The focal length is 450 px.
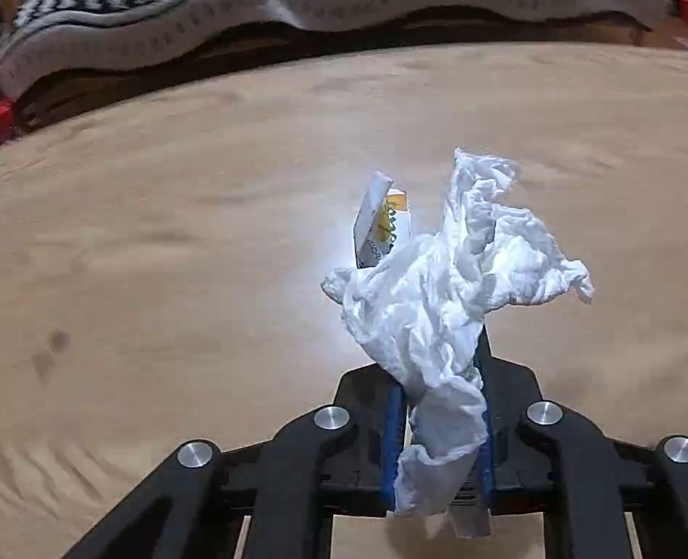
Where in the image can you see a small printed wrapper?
(383,216)

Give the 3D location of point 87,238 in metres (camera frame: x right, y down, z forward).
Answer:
(-0.207, -0.025, 0.313)

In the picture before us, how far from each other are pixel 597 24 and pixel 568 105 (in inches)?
28.27

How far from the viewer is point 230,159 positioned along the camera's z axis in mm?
346

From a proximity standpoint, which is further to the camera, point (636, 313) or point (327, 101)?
point (327, 101)

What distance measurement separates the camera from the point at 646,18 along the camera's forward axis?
77.9cm

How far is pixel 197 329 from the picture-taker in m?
0.26

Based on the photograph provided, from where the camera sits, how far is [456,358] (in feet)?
0.28

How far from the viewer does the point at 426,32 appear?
798 millimetres

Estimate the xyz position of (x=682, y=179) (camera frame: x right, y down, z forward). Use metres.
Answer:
(0.288, -0.080, 0.293)

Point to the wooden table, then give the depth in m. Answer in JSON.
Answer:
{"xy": [140, 259], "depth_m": 0.297}

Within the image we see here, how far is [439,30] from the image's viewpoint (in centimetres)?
79.6

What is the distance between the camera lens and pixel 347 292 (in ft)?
0.33

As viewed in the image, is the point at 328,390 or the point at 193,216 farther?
the point at 193,216

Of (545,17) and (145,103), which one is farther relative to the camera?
(545,17)

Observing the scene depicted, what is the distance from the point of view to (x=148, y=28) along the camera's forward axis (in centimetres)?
70.2

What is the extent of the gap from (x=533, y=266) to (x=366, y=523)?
0.16 m

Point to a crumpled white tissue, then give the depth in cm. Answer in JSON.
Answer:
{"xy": [459, 274], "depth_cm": 9.4}

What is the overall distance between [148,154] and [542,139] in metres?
0.35

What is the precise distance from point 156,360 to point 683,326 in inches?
13.02
